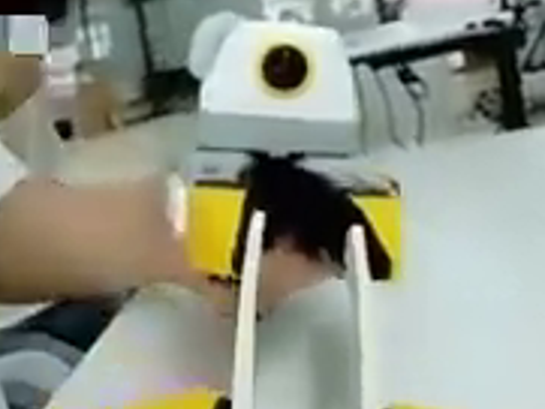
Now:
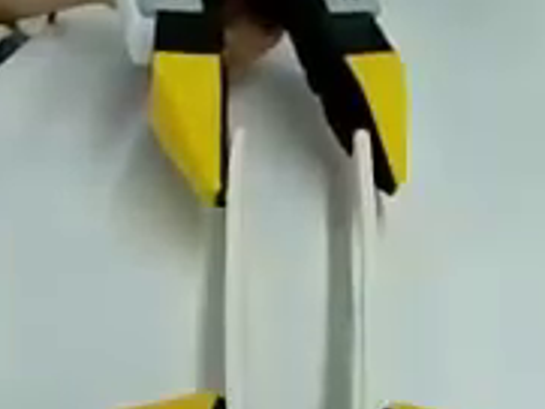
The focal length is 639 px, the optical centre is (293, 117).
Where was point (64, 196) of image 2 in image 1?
out of view
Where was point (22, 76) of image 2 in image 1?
[121, 341]
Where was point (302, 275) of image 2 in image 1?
out of view
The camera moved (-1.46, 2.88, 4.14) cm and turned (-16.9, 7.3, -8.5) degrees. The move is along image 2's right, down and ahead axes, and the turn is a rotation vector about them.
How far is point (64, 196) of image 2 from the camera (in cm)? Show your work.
Same point in image 1: out of view, so can't triangulate
Depth by eye: about 20.7 cm
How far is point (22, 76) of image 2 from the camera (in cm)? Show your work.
Same point in image 1: (121, 341)
Lens distortion: too large to triangulate
Depth by eye: about 30.8 cm
